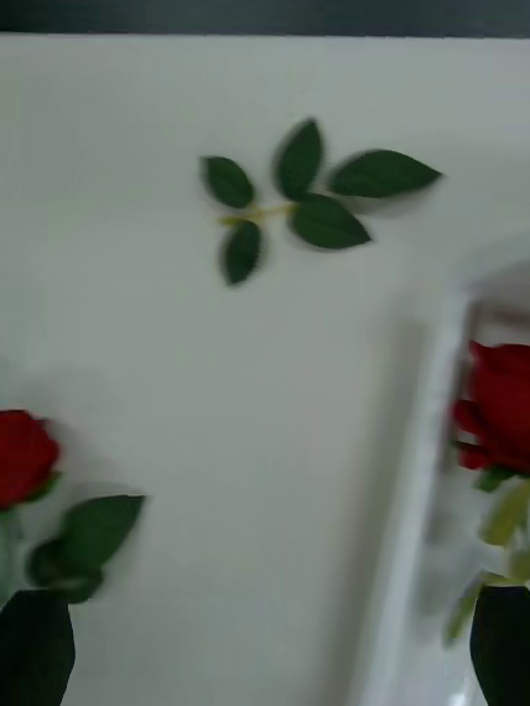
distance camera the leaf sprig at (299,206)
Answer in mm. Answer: 334
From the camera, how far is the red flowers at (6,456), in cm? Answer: 29.3
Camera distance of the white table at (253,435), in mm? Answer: 331
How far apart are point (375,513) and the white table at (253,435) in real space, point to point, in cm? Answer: 9.6
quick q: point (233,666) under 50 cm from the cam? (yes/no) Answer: yes
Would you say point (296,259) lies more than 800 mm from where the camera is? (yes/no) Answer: no
